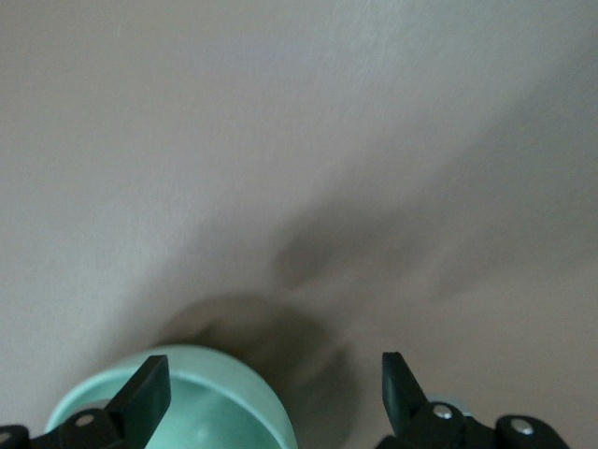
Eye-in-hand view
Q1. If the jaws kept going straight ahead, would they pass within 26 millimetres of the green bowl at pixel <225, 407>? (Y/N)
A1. N

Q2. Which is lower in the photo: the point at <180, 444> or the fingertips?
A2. the point at <180, 444>

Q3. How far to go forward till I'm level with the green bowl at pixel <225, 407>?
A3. 4.5 centimetres

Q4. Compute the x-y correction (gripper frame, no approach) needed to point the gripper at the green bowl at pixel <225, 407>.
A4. left: 3.4 centimetres, down: 5.4 centimetres

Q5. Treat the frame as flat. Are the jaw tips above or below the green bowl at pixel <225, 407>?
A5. above

